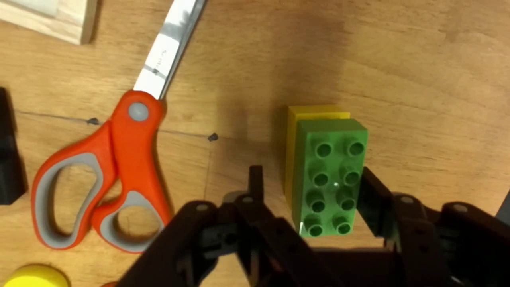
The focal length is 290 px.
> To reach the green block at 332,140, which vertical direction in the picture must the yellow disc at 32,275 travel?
up
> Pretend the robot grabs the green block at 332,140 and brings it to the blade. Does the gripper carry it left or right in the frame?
left
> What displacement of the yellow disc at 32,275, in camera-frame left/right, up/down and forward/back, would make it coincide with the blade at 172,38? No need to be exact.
right 10 centimeters, up 14 centimeters, back 4 centimeters
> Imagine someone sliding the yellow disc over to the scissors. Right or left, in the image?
right
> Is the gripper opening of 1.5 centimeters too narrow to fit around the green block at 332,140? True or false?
true
